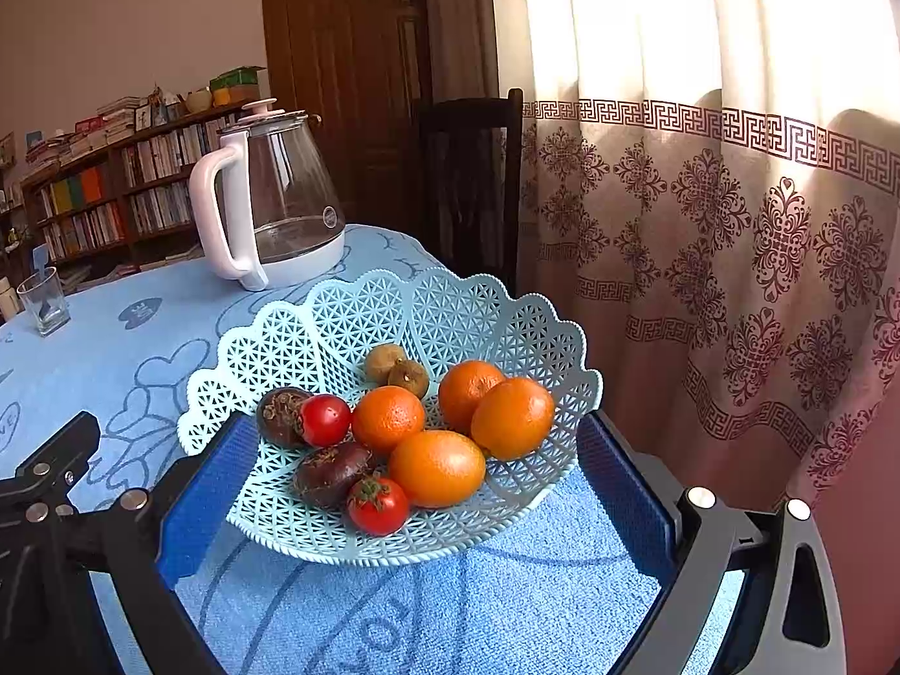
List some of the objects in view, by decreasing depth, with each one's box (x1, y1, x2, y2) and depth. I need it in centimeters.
- wooden bookshelf: [20, 98, 254, 267]; 177.6 cm
- dark wooden chair: [419, 89, 523, 296]; 117.5 cm
- glass electric kettle: [189, 99, 344, 290]; 40.0 cm
- light blue plastic basket: [178, 269, 602, 566]; 27.9 cm
- brown kiwi: [364, 343, 406, 386]; 25.0 cm
- brown kiwi: [388, 359, 430, 399]; 23.1 cm
- orange fruit: [438, 360, 505, 434]; 20.5 cm
- dark purple fruit: [256, 387, 312, 449]; 20.5 cm
- red tomato: [299, 394, 351, 447]; 19.1 cm
- orange fruit: [351, 386, 425, 456]; 18.8 cm
- orange fruit: [470, 377, 555, 461]; 16.8 cm
- orange fruit: [388, 430, 485, 508]; 16.1 cm
- dark purple fruit: [293, 441, 374, 509]; 16.0 cm
- red tomato: [347, 476, 410, 537]; 14.5 cm

